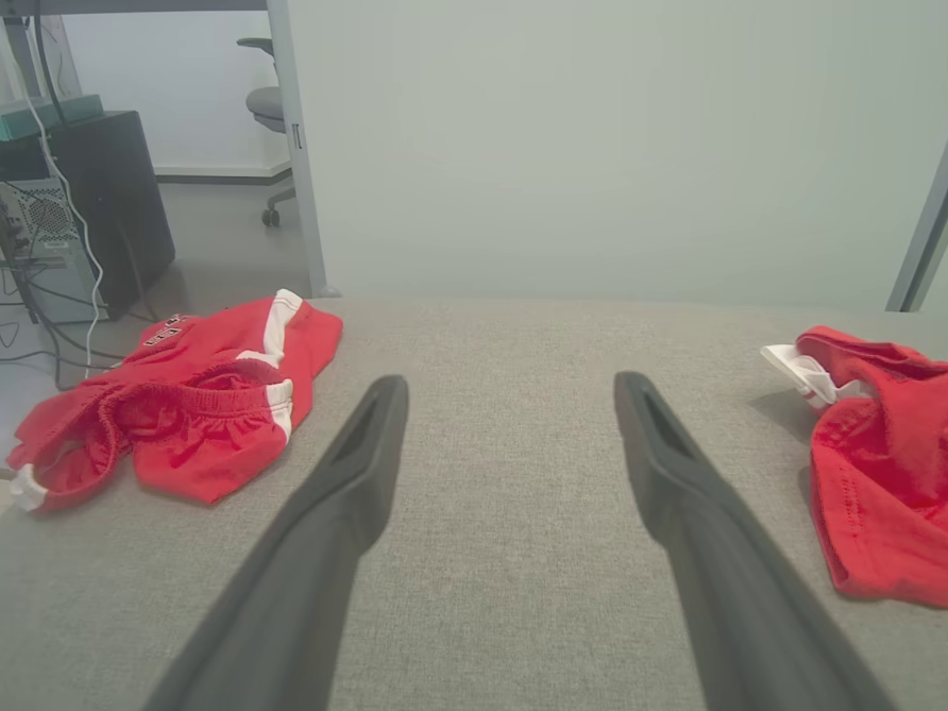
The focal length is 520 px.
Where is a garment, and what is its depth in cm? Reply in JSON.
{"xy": [201, 404], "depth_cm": 33.0}
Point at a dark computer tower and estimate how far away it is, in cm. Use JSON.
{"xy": [101, 156], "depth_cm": 131.8}
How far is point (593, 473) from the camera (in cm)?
32.2
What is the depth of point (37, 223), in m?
1.184
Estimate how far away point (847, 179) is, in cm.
79.7
